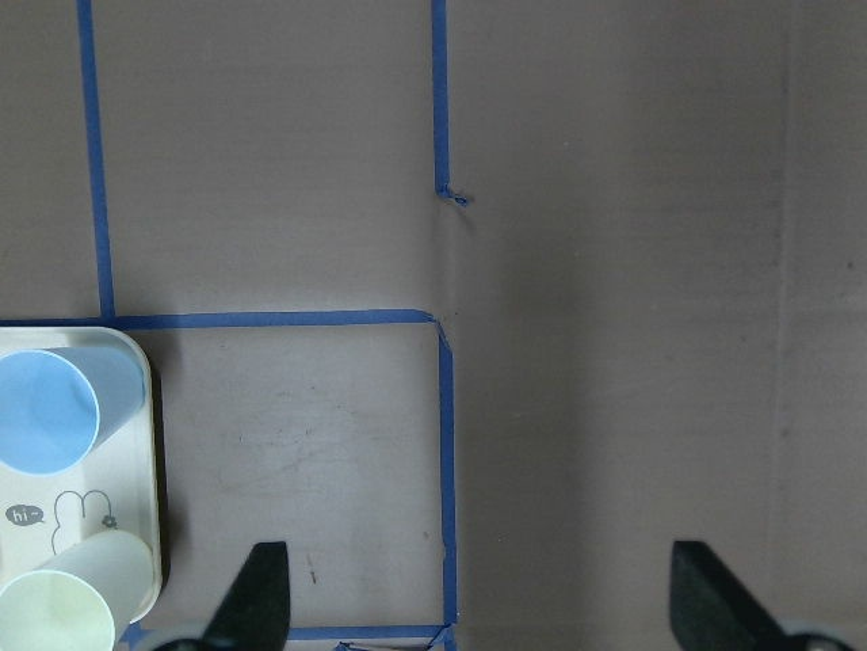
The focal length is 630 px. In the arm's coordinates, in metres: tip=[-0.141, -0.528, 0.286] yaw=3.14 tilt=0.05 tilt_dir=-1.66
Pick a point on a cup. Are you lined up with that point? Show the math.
Cup: at (68, 399)
Going straight down, the gripper lands at: (456, 381)
Error right in the picture ≈ -0.275 m
Error up in the picture ≈ -0.006 m
Picture right, in the arm's axes = (cos(yaw), sin(yaw)) = (cos(3.14), sin(3.14)) = (-1.000, 0.002)
Picture up, in the arm's axes = (-sin(yaw), cos(yaw)) = (-0.002, -1.000)
Move = error right · picture right + error up · picture up = -0.275 · (-1.000, 0.002) + (-0.006) · (-0.002, -1.000) = (0.275, 0.005) m
Goal = tip + move = (-0.141, -0.528) + (0.275, 0.005) = (0.134, -0.523) m
Distance to move = √(0.275² + 0.005²) = 0.275 m
Lined up (within 0.02 m)? 0.275 ≥ 0.02, so no
